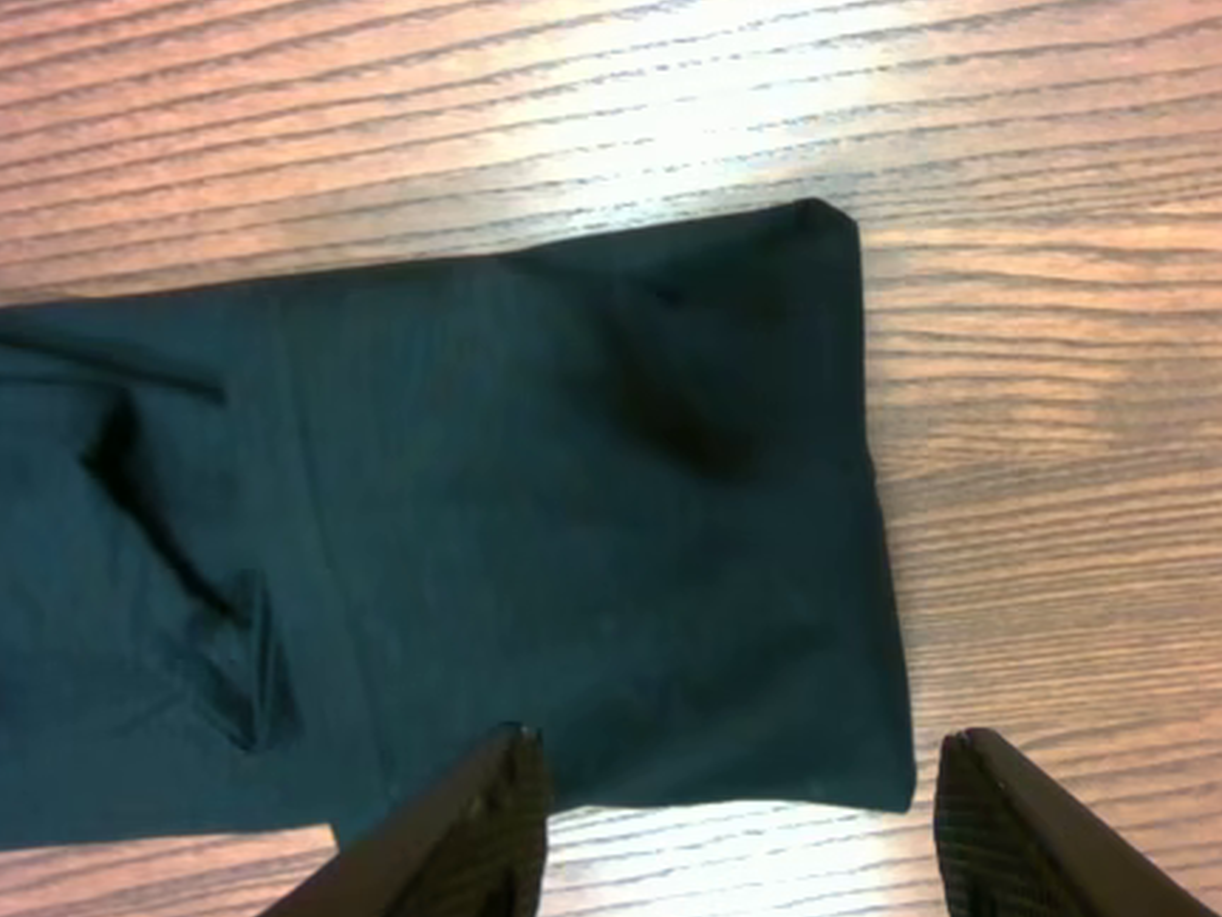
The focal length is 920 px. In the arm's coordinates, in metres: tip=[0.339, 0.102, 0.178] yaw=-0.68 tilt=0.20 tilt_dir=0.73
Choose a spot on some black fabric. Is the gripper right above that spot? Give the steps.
Black fabric: pixel (284, 527)
Going straight down, the gripper lands at: (722, 415)
Gap right in the picture ≈ -0.134 m
Gap up in the picture ≈ -0.034 m
Picture right, in the arm's axes = (cos(yaw), sin(yaw)) = (cos(-0.68), sin(-0.68)) = (0.778, -0.629)
Picture up, in the arm's axes = (-sin(yaw), cos(yaw)) = (0.629, 0.778)
Move = gap right × picture right + gap up × picture up = -0.134 × (0.778, -0.629) + (-0.034) × (0.629, 0.778) = (-0.126, 0.058) m
New position = tip + move = (0.339, 0.102) + (-0.126, 0.058) = (0.213, 0.160) m
Length of the move = √((-0.126)² + 0.058²) = 0.139 m
Lined up (within 0.02 m)? 0.139 ≥ 0.02, so no
